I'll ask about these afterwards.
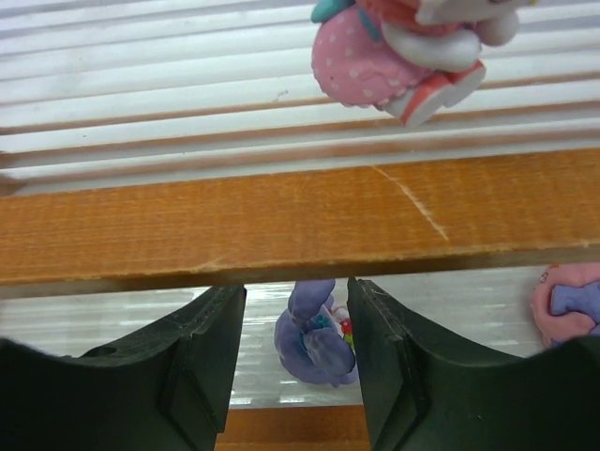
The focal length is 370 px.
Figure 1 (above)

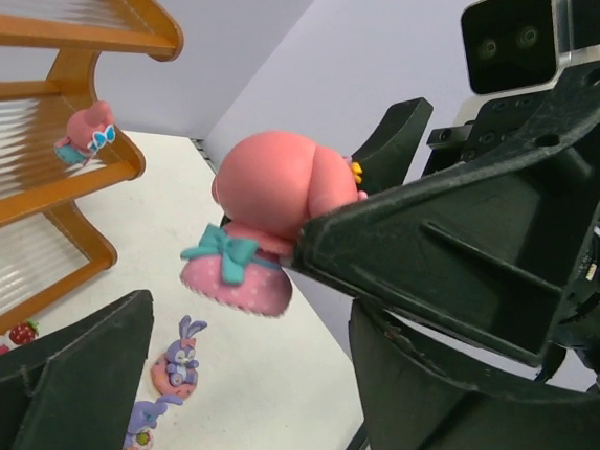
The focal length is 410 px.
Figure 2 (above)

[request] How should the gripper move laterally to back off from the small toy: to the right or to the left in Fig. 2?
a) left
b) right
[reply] b) right
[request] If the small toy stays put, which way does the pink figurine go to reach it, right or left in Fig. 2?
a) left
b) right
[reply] a) left
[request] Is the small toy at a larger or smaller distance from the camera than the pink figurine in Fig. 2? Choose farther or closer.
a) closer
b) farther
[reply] b) farther
